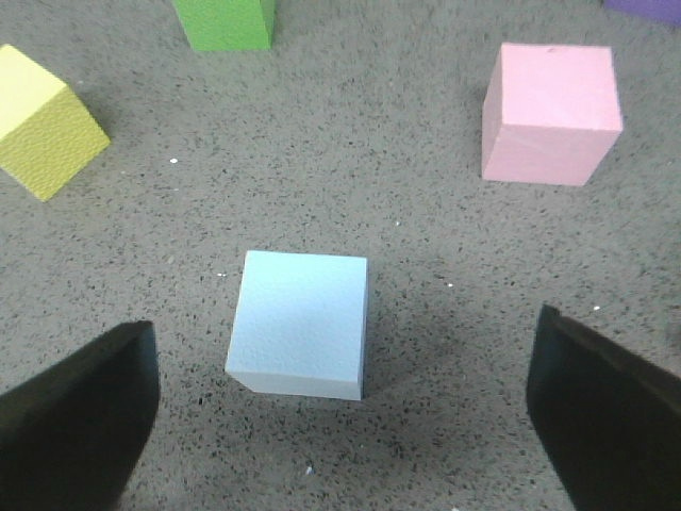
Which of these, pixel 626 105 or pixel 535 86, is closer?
pixel 535 86

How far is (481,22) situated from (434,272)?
20.5 cm

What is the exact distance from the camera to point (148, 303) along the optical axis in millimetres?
313

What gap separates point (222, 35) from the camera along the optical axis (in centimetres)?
38.5

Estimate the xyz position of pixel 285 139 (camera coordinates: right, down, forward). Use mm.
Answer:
(-38, -63, 359)

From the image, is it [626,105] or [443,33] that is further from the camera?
[443,33]

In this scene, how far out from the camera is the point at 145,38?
0.409 metres

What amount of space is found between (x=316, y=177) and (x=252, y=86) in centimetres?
9.2

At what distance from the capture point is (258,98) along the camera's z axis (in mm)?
376

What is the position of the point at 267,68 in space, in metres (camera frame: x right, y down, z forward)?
(-0.055, -0.121, 0.388)

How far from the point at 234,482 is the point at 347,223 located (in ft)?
0.517

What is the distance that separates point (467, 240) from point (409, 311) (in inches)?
2.30

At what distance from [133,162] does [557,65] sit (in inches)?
10.82

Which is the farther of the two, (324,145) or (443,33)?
(443,33)

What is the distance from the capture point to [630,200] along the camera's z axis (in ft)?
1.061

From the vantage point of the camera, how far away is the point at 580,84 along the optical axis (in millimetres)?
291

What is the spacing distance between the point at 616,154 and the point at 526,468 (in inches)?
7.97

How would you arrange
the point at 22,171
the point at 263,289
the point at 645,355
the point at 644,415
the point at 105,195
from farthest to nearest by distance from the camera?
1. the point at 105,195
2. the point at 22,171
3. the point at 645,355
4. the point at 263,289
5. the point at 644,415

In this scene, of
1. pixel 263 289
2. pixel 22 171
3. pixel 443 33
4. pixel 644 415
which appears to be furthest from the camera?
pixel 443 33

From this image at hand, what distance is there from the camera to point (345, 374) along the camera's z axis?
0.229 m

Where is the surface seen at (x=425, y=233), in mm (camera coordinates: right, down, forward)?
(52, 1, 322)

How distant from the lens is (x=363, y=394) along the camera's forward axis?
283 millimetres

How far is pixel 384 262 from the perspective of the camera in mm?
315
